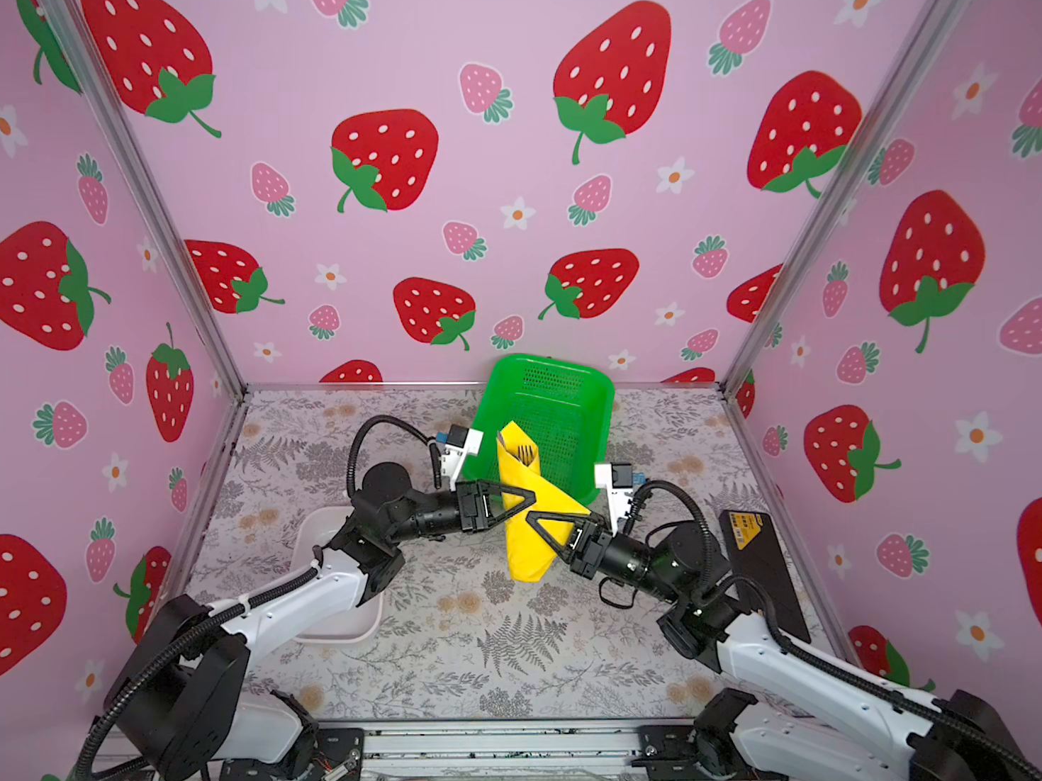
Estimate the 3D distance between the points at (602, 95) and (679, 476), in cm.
71.6
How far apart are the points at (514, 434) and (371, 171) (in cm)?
54.4
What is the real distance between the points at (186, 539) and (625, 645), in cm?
85.5
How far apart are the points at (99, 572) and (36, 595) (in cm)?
11.5
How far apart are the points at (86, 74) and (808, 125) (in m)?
1.120
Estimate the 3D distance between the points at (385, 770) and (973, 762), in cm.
66.1
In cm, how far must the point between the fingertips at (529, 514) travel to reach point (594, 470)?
10.2
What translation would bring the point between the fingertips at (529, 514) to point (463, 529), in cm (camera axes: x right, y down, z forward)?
-8.9, 1.1, -5.1
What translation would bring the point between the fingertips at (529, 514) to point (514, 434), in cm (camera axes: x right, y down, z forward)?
-1.7, -10.5, 2.6
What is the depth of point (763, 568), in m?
0.944
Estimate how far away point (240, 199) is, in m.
0.931
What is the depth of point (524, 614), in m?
0.890
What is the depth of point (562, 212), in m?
0.958
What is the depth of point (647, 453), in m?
1.117
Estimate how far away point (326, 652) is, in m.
0.854
